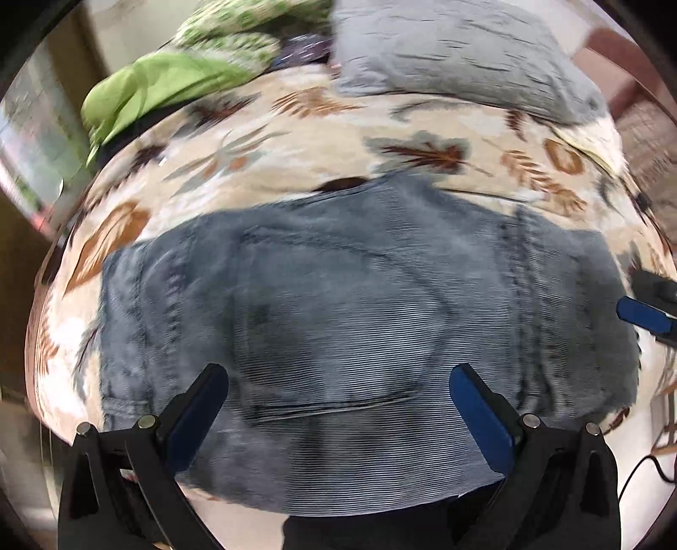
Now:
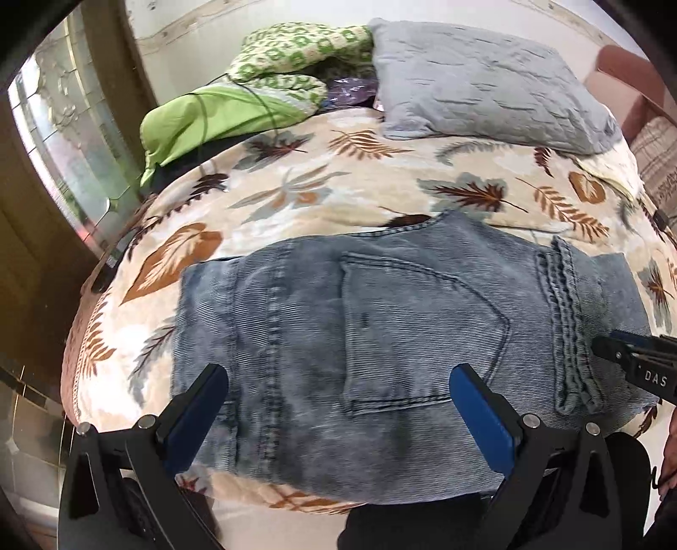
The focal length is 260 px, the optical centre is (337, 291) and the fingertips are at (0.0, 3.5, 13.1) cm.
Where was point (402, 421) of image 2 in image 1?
[313, 429]
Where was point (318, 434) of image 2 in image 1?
[225, 439]
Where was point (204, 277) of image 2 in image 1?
[119, 267]
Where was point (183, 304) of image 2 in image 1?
[103, 298]
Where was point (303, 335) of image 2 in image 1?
[198, 332]
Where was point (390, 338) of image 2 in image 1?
[295, 335]
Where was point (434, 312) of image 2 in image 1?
[355, 301]
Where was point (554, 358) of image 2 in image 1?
[510, 353]
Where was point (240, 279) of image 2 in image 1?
[145, 268]
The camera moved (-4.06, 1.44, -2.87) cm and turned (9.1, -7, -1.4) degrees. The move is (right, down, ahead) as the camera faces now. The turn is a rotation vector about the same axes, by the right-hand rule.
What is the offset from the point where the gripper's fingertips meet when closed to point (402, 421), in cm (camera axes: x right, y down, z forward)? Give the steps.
Same point in image 1: (313, 429)
Lens distortion: large, but it has little effect on this depth
With the camera's turn undone = (313, 429) rotated by (-9.1, 7, 1.4) degrees = (340, 486)
Parallax in y = 486 - 421 = 65 px
Pixels from centre = 486 - 291 = 195 px
Depth = (focal length × move down - pixels from centre × move ahead) / parallax = (260 × 1.44 - 195 × (-2.87)) / 65 = (374.4 - (-559.65)) / 65 = 934.05 / 65 = 14.4 cm
Right of the camera ≈ 4.0 cm
Down from the camera ≈ 8.1 cm
Offset = (right, down, depth) - fingertips = (4.0, 8.1, 14.4) - (0.0, 3.5, 13.1) = (4.0, 4.6, 1.3) cm
If I closed now, would that point be between the fingertips? no
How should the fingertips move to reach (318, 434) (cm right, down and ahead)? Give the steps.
Same point in image 1: (225, 439)
Lens distortion: too large to triangulate
Estimated depth ≈ 14.2 cm
Right of the camera ≈ -1.1 cm
Down from the camera ≈ 8.8 cm
Offset = (right, down, depth) - fingertips = (-1.1, 8.8, 14.2) - (0.0, 3.5, 13.1) = (-1.1, 5.3, 1.1) cm
If I closed now, would that point be between the fingertips? no
